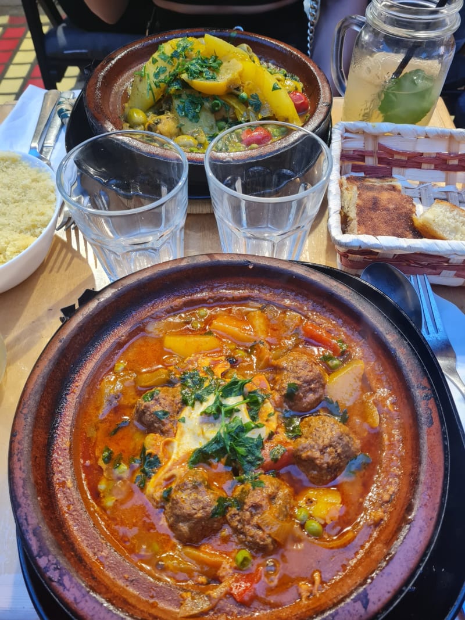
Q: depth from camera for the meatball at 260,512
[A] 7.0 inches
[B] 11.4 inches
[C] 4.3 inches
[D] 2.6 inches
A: B
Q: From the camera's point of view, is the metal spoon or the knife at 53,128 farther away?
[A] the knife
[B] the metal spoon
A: A
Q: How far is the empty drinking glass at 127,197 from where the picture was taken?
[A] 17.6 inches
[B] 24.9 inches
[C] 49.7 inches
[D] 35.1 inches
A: A
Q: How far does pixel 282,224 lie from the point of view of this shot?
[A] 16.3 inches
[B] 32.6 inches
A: A
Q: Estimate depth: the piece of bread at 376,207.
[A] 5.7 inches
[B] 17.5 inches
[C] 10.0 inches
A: B
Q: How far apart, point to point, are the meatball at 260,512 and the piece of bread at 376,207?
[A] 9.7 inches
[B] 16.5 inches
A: A
